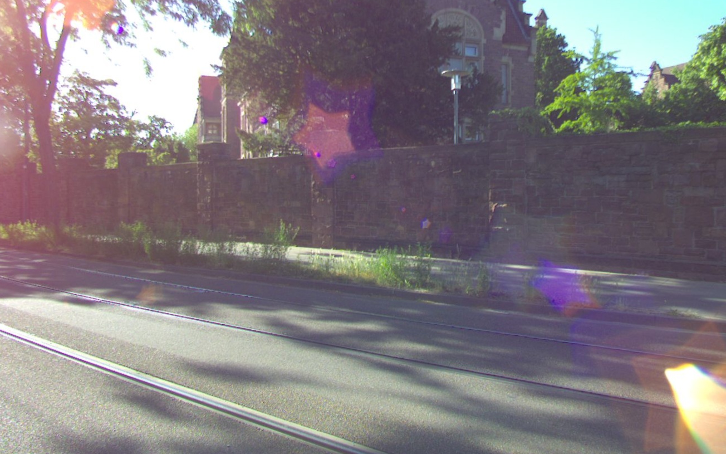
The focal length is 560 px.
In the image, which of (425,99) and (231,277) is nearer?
(231,277)

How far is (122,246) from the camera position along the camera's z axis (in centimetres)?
1291

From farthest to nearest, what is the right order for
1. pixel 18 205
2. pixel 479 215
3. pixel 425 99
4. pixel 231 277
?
pixel 18 205
pixel 425 99
pixel 479 215
pixel 231 277

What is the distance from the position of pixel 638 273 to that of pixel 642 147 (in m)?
1.99

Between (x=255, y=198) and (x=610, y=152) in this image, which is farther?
(x=255, y=198)

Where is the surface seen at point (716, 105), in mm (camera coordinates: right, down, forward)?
(41540, -13851, 63874)

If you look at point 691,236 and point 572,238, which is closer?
point 691,236

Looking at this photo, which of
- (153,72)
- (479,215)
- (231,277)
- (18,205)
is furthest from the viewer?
(18,205)

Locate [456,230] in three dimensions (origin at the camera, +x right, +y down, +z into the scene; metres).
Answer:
(1.88, 0.07, 11.18)

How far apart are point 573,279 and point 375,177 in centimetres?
522

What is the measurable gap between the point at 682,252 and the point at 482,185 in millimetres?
3613

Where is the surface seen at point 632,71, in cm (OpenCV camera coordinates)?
(2156, -1212, 4336)

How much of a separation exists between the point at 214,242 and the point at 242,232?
13.4ft

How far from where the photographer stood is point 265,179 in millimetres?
14824

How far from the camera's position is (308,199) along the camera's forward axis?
45.4 ft

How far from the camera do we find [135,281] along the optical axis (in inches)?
406

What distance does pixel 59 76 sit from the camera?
15.2 meters

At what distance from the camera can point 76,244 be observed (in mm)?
15051

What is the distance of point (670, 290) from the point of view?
7656mm

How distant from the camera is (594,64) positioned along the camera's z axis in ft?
137

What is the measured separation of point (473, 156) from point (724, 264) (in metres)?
4.55

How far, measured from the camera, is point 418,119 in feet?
61.5

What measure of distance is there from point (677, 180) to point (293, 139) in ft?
47.5
